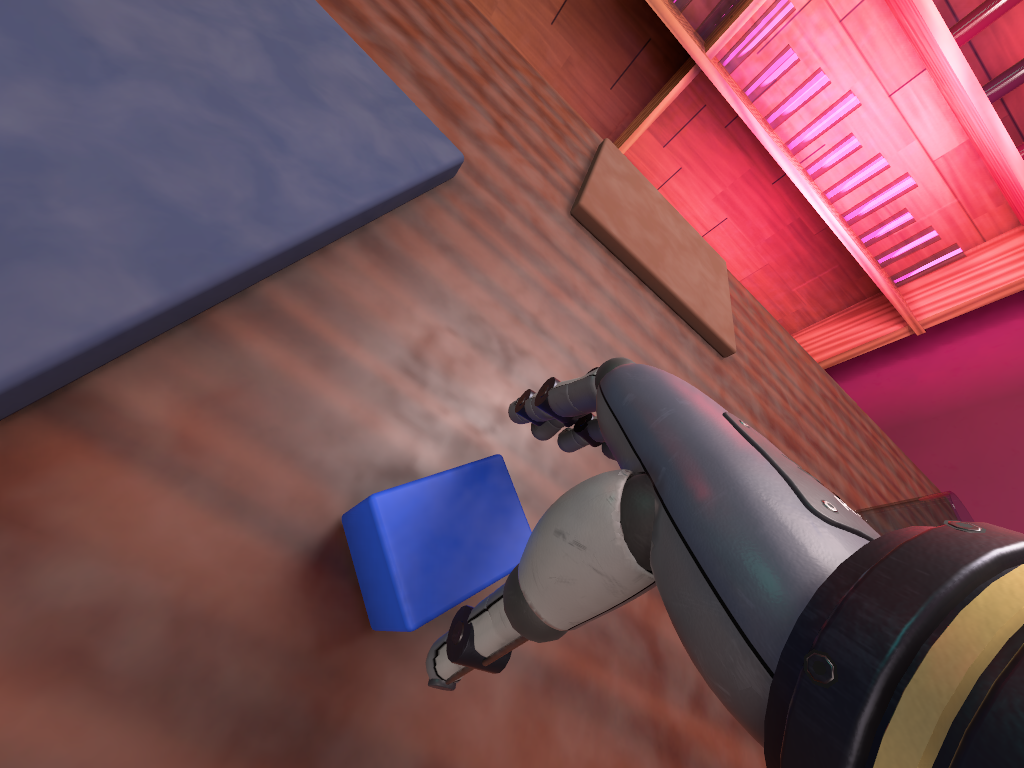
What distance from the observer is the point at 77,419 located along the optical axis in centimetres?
17.4

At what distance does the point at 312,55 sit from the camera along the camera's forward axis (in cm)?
31.9

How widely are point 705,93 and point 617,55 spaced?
1.322 ft

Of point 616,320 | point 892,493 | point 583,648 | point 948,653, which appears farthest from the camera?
point 892,493

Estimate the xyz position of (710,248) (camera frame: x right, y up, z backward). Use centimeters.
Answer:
(36.0, 24.6, -73.6)

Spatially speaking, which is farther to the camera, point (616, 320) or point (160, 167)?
point (616, 320)

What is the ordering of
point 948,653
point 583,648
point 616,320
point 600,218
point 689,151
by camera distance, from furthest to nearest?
point 689,151 → point 600,218 → point 616,320 → point 583,648 → point 948,653

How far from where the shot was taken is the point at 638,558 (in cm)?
9.2

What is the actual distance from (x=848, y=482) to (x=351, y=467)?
0.824 meters

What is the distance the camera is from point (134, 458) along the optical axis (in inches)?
7.04

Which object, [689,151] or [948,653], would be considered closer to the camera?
[948,653]

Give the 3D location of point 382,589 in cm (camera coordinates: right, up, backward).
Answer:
(-5.8, -9.3, -18.3)

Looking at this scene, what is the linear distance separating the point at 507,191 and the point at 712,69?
1.469 meters

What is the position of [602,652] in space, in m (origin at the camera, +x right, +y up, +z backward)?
(0.061, -0.181, -0.274)

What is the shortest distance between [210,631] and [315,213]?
228 millimetres

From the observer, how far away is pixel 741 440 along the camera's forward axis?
0.093m

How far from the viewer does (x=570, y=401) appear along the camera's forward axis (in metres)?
0.163

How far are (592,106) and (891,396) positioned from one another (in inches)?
78.84

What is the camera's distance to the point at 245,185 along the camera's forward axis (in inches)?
9.30

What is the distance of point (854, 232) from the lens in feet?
6.261

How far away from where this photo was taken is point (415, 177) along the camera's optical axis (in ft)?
1.081

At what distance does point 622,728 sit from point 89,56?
49.4 centimetres

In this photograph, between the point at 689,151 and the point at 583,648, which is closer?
the point at 583,648
